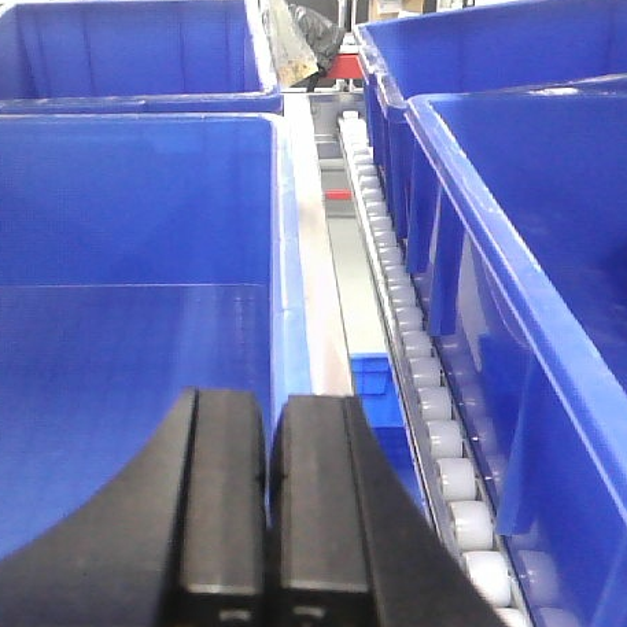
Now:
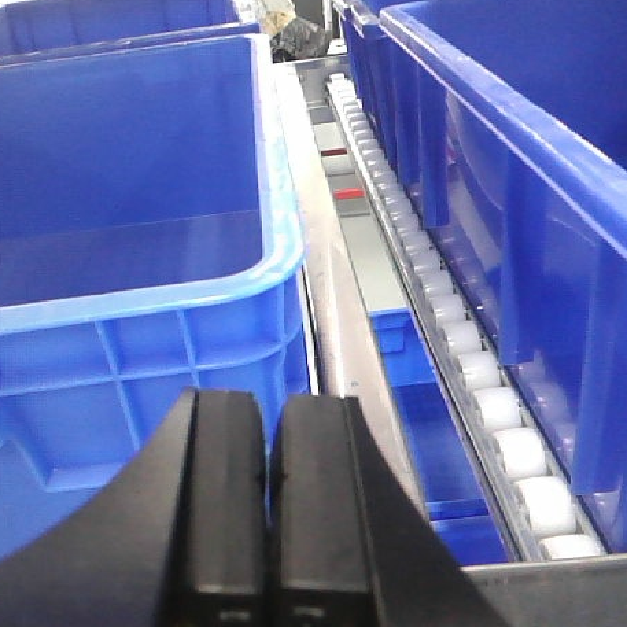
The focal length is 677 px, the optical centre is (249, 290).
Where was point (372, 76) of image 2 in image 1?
[390, 152]
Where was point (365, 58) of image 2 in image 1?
[385, 134]
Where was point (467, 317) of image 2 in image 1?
[464, 447]
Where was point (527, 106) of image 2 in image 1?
[564, 310]
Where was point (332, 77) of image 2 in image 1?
[345, 114]
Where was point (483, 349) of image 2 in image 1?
[478, 490]
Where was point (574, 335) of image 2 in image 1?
[584, 563]
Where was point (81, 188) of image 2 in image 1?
[78, 245]
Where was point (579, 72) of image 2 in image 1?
[603, 182]
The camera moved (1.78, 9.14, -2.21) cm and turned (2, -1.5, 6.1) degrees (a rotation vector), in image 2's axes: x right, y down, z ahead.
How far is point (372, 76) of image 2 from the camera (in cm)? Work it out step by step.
In image 1: (390, 152)
Lens distortion: small
With the camera's turn undone = (390, 152) rotated by (-2, 1.5, -6.1) degrees = (393, 161)
Parallax in y = 161 − 76 = 85 px
Pixels from centre = 161 − 290 = -129 px
Depth = (focal length × move down − pixels from centre × move ahead) / parallax = (677 × 9.14 − (-129) × (-2.21)) / 85 = (6187.78 − 285.09) / 85 = 5902.69 / 85 = 69.4 cm
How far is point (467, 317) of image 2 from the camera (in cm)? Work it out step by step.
In image 1: (464, 447)
Lens distortion: small
With the camera's turn undone = (464, 447) rotated by (-2, 1.5, -6.1) degrees = (503, 448)
Parallax in y = 448 − 317 = 131 px
Pixels from centre = 448 − 290 = 158 px
Depth = (focal length × move down − pixels from centre × move ahead) / parallax = (677 × 9.14 − 158 × (-2.21)) / 131 = (6187.78 − (-349.18)) / 131 = 6536.96 / 131 = 49.9 cm
